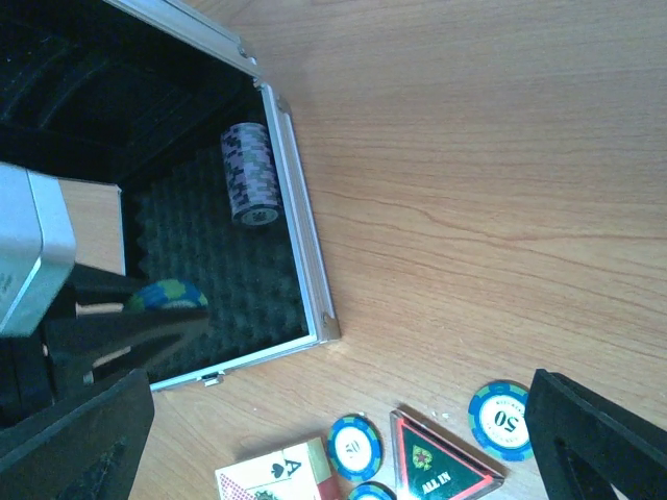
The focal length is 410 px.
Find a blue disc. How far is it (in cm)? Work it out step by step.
Pixel: (496, 408)
Edge pixels: (496, 381), (502, 458)
Apparent size = sqrt((502 - 496)^2 + (458 - 381)^2) = 77 px
Physical size: about 4.0 cm
Depth = focal length * physical size / apparent size = 410 * 4.0 / 77 = 21.3 cm
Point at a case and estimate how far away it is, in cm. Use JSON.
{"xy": [126, 89], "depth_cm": 31.9}
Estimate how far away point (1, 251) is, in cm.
10.5
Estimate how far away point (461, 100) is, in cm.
26.1
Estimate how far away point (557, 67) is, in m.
0.232
